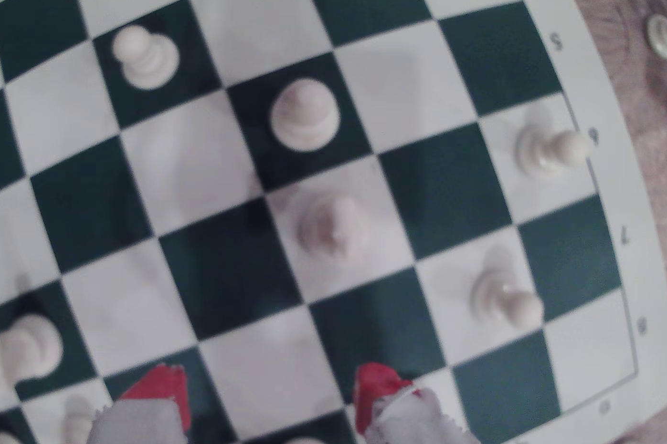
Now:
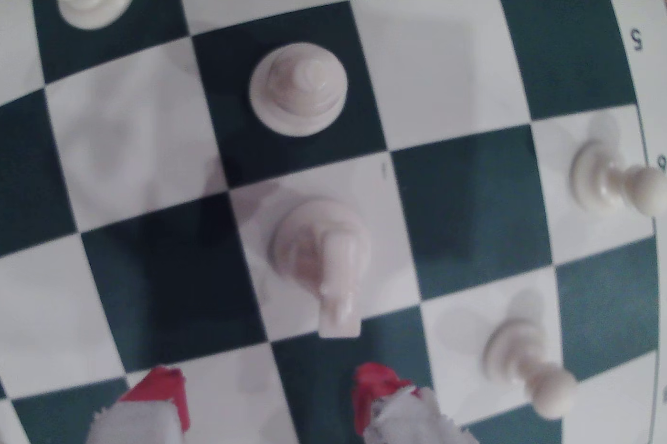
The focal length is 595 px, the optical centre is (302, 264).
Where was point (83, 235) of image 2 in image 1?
[160, 238]
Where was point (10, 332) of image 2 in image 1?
[102, 321]
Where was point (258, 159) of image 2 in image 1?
[283, 170]
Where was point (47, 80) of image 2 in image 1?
[121, 128]
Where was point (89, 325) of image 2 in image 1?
[167, 306]
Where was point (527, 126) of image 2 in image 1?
[476, 123]
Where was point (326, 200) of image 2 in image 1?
[334, 194]
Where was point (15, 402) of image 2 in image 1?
[105, 379]
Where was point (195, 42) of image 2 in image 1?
[228, 92]
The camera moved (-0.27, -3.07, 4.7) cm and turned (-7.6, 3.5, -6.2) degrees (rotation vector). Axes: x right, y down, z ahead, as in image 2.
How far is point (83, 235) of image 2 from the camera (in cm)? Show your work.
In image 1: (160, 238)
Lens distortion: too large to triangulate
Estimated depth ≈ 13.0 cm
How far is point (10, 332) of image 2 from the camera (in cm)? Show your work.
In image 1: (102, 321)
Lens distortion: too large to triangulate
Estimated depth ≈ 13.3 cm
